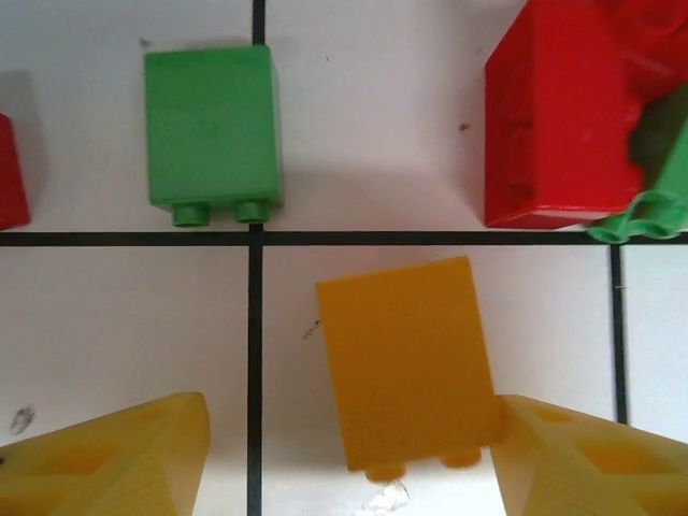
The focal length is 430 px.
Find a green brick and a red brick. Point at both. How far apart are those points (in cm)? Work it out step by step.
Green brick: at (213, 129), depth ≈ 10.3 cm
Red brick: at (559, 129), depth ≈ 8.7 cm
Gap in the image plane ≈ 7.7 cm
Depth gap = 10.3 - 8.7 = 1.6 cm
Distance = sqrt(gap in the image plane^2 + depth gap^2) = sqrt(7.7^2 + 1.6^2) = 7.9 cm
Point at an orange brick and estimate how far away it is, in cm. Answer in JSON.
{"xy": [403, 360], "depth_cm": 8.4}
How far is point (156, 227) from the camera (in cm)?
11.7
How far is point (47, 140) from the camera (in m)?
0.118
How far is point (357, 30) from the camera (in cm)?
12.0
